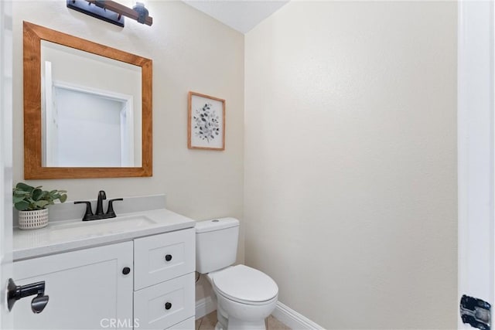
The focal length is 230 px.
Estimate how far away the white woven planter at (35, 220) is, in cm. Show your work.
Opposite edges: (18, 221), (48, 218)
True size ≈ 14.5 cm
Size in the image = √((48 − 18)² + (221 − 218)²) = 30 px
Distance = focal length × true size ÷ size in the image = 230 × 14.5 ÷ 30 = 111.2 cm
